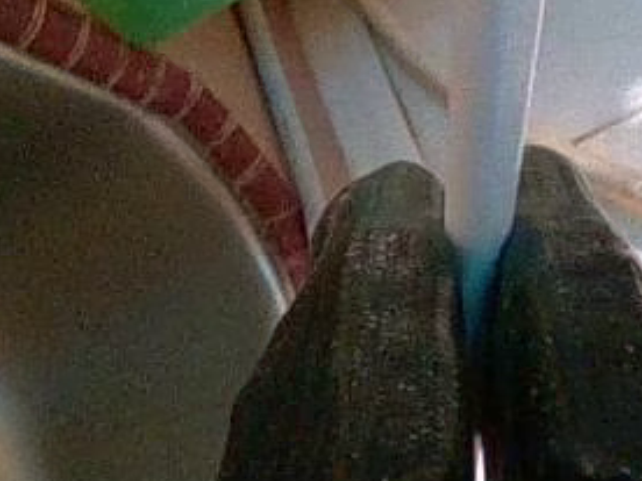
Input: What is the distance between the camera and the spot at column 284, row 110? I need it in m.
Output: Somewhere near 0.379 meters.
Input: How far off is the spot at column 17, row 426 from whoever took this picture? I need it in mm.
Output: Roughly 368 millimeters.
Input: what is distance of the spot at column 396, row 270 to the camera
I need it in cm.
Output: Around 7.3 centimeters.
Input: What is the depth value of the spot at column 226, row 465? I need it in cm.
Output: About 6.4 centimeters.
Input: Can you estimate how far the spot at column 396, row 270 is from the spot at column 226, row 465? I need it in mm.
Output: Estimated: 20 millimeters.
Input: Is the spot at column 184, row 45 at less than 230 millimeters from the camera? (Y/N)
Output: N
